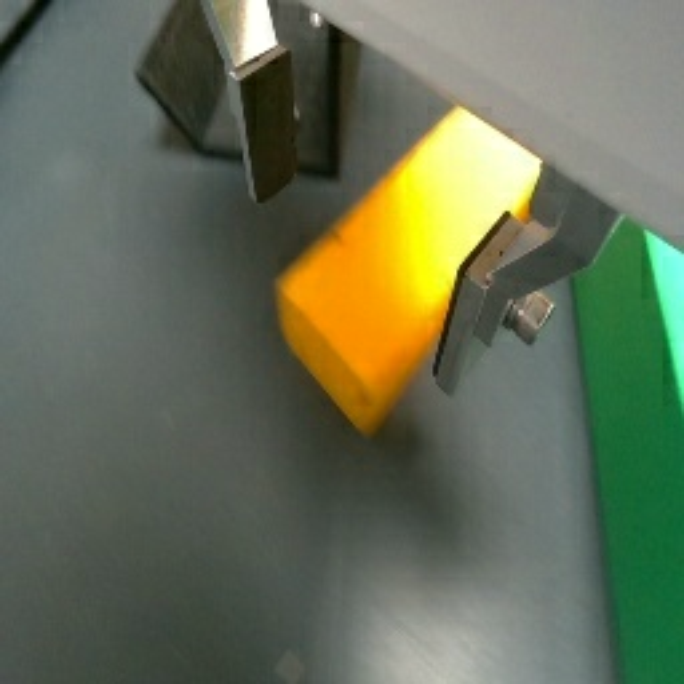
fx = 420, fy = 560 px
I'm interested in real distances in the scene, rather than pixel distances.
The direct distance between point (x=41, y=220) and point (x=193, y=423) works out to 128 millimeters.
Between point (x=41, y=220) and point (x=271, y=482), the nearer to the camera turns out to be point (x=271, y=482).
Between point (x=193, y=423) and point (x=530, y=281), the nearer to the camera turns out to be point (x=530, y=281).
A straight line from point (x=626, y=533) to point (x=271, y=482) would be 131 millimeters long.
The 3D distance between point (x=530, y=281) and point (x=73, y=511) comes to 170 millimeters.
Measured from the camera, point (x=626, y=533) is 147 millimeters away.
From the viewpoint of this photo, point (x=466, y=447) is 171 millimeters away.
